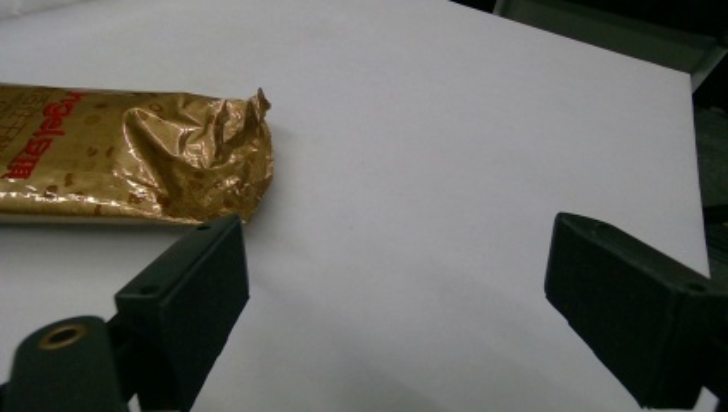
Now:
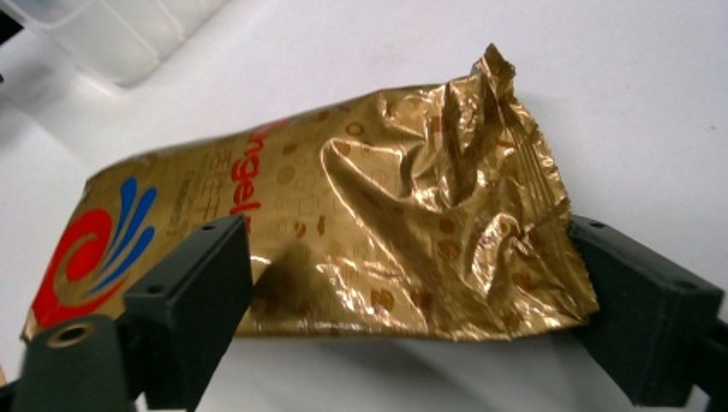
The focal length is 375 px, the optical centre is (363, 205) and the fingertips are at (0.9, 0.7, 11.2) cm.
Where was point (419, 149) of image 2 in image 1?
[196, 131]
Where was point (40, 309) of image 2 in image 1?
out of view
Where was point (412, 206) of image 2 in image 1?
[181, 161]
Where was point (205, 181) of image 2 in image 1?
[15, 110]
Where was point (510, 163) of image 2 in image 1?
[253, 155]
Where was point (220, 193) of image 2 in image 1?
[28, 120]
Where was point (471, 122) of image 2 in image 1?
[234, 126]
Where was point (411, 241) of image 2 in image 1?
[171, 175]
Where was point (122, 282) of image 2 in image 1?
out of view
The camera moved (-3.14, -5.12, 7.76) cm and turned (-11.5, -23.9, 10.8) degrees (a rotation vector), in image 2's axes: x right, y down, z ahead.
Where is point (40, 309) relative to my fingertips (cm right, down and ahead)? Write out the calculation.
Match in image 1: out of view, so can't triangulate
Depth by eye ≈ 12.9 cm
Right of the camera = (x - centre x) * depth / focal length = (40 - 363) * 12.9 / 375 = -11.1 cm
Down from the camera = (y - centre y) * depth / focal length = (309 - 205) * 12.9 / 375 = 3.6 cm
From the fingertips = (right, down, depth) - fingertips = (-11.1, 3.6, 12.9) - (0.9, 0.7, 11.2) = (-12.0, 2.9, 1.7) cm
Between the fingers? no
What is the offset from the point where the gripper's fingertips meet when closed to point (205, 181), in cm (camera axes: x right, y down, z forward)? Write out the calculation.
Match in image 1: (15, 110)
Lens distortion: small
With the camera's turn undone = (15, 110) rotated by (11.5, 23.9, -10.8) degrees = (210, 101)
Disparity in y = 101 - 181 = -80 px
Pixels from centre = 101 - 205 = -104 px
Depth = (focal length * move down - pixels from centre * move ahead) / disparity = (375 * (-5.12) - (-104) * 7.76) / (-80) = (-1920 - (-807.04)) / (-80) = -1112.96 / (-80) = 13.9 cm
Right of the camera = (x - centre x) * depth / focal length = (205 - 363) * 13.9 / 375 = -5.9 cm
Down from the camera = (y - centre y) * depth / focal length = (181 - 205) * 13.9 / 375 = -0.9 cm
From the fingertips = (right, down, depth) - fingertips = (-5.9, -0.9, 13.9) - (0.9, 0.7, 11.2) = (-6.8, -1.6, 2.7) cm
Between the fingers? no
